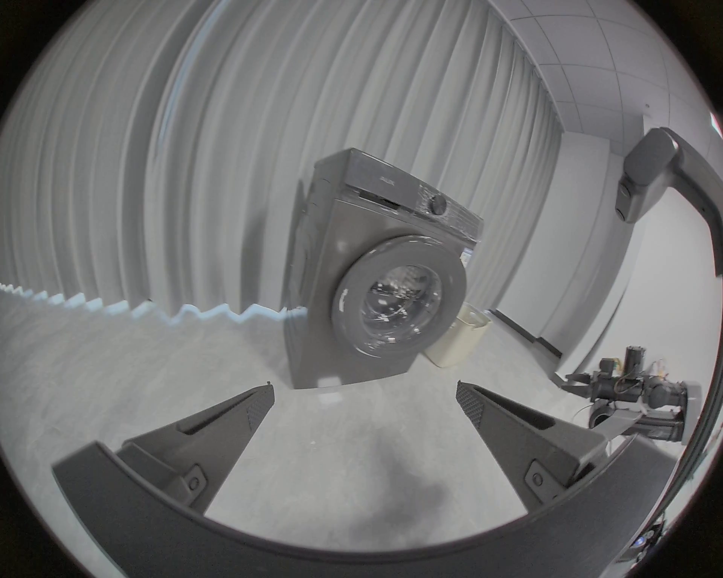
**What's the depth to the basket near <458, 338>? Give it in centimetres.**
Its depth is about 101.1 cm.

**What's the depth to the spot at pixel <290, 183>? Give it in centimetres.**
Its depth is about 78.7 cm.

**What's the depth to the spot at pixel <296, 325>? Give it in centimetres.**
Its depth is about 68.8 cm.

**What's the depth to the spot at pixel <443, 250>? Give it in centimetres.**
Its depth is about 56.8 cm.

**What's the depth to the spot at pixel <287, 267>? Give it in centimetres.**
Its depth is about 96.6 cm.

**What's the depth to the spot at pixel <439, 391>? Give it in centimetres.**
Its depth is about 93.5 cm.

